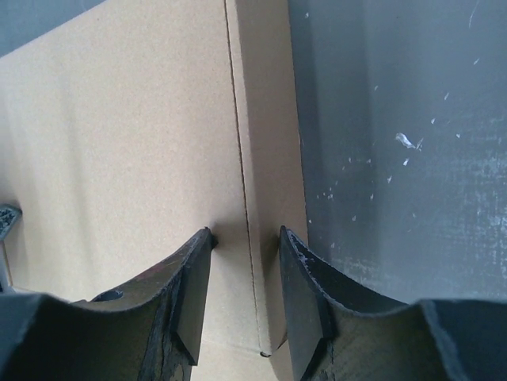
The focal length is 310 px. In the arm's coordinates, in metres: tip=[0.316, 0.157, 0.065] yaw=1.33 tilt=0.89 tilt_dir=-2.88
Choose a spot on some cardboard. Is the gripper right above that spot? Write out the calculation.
Cardboard: pixel (148, 119)
Spot straight below the gripper: (245, 235)
Gap right in the picture ≈ -0.050 m
Gap up in the picture ≈ 0.056 m
Picture right, in the arm's axes = (cos(yaw), sin(yaw)) = (cos(1.33), sin(1.33)) = (0.238, 0.971)
Picture up, in the arm's axes = (-sin(yaw), cos(yaw)) = (-0.971, 0.238)
Move = gap right × picture right + gap up × picture up = -0.050 × (0.238, 0.971) + 0.056 × (-0.971, 0.238) = (-0.066, -0.035) m
Goal = tip + move = (0.316, 0.157) + (-0.066, -0.035) = (0.250, 0.122) m
Distance to move = √((-0.066)² + (-0.035)²) = 0.075 m
Lined up (within 0.02 m)? 0.075 ≥ 0.02, so no
